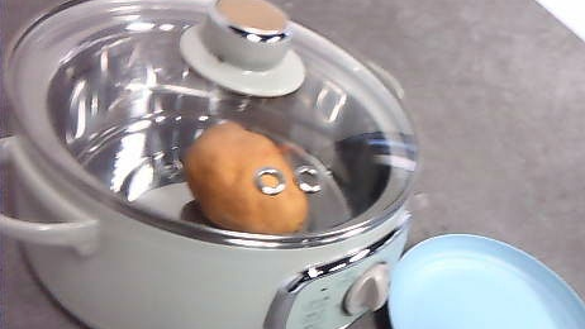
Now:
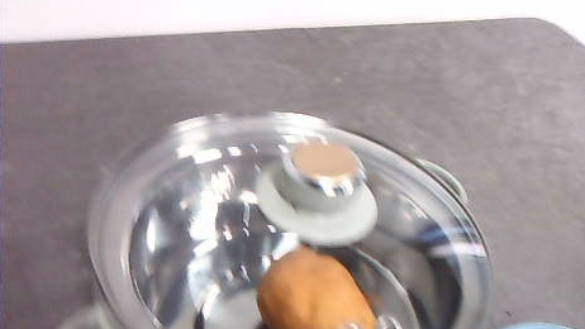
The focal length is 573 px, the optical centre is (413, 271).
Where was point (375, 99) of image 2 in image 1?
[327, 27]
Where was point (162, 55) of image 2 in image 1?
out of view
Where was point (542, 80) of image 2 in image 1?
[497, 31]
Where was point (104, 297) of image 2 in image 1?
[19, 125]
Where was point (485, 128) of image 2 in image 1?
[436, 66]
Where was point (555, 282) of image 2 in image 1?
[492, 206]
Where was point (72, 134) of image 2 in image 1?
[9, 25]
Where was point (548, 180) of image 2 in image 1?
[494, 118]
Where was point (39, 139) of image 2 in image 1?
out of view
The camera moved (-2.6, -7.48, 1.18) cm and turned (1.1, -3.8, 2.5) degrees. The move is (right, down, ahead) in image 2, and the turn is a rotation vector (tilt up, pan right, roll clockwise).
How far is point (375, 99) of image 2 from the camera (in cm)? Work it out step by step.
In image 1: (327, 27)
Lens distortion: small
With the camera's turn undone = (327, 27) rotated by (-1.1, 3.8, -2.5) degrees = (356, 45)
Shift in y = 45 - 99 = -54 px
Pixels from centre = 45 - 271 = -226 px
Depth = (focal length * move down - pixels from centre * move ahead) / shift = (573 * (-7.48) - (-226) * 1.18) / (-54) = (-4286.04 - (-266.68)) / (-54) = -4019.36 / (-54) = 74.4 cm
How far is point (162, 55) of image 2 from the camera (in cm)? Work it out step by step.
In image 1: out of view, so can't triangulate
Estimated depth ≈ 68.9 cm
